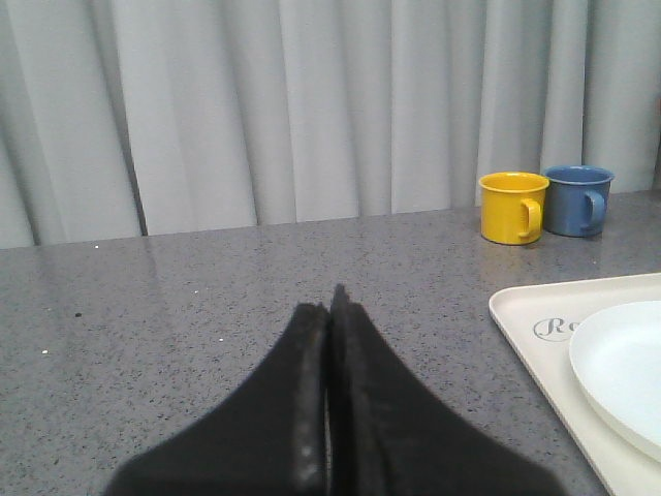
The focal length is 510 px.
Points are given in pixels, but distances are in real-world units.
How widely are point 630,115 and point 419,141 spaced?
0.946 feet

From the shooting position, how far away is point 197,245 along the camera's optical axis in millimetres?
660

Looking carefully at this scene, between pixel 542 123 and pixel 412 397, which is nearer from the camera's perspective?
pixel 412 397

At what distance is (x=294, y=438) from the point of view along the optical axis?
6.5 centimetres

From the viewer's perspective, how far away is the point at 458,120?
2.288 ft

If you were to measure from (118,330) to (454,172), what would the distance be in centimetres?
48.2

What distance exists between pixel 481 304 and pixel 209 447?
0.441m

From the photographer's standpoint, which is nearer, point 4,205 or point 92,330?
point 92,330

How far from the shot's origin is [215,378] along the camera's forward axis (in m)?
0.397

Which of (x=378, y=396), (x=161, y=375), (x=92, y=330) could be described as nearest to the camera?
(x=378, y=396)

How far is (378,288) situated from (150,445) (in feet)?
0.845

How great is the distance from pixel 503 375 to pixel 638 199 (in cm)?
46.6

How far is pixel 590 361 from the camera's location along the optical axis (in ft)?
1.218

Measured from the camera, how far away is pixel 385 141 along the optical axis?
697 millimetres

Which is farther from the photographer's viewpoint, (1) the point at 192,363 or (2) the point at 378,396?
(1) the point at 192,363

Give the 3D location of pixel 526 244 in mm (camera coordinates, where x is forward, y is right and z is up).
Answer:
(592, 227, -22)

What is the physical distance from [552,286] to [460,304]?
0.278ft

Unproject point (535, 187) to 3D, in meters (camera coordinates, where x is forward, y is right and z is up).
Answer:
(0.599, 0.240, 0.044)

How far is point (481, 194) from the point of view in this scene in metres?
0.609

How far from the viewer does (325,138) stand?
2.217ft

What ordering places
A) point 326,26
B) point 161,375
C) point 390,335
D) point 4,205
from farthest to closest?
point 4,205 > point 326,26 > point 390,335 > point 161,375

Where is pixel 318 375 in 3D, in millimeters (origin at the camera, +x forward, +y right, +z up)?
(87, -2, -26)

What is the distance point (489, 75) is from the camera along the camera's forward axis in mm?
668
